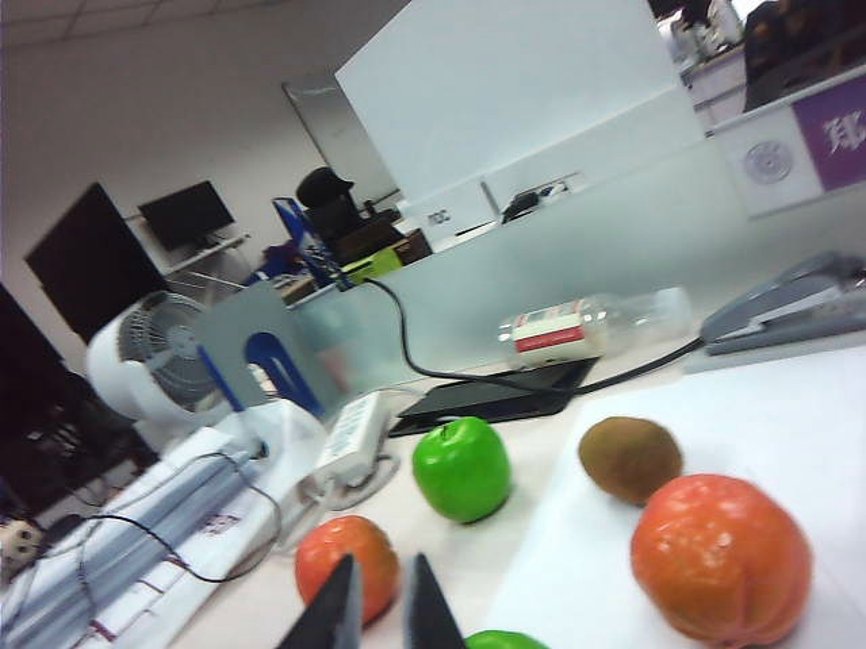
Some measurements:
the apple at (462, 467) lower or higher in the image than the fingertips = higher
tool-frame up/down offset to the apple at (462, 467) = down by 10.2 inches
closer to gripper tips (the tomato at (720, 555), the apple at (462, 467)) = the tomato
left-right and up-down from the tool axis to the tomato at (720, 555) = right by 4.9 inches, then down by 5.4 inches
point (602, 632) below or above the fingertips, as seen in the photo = below
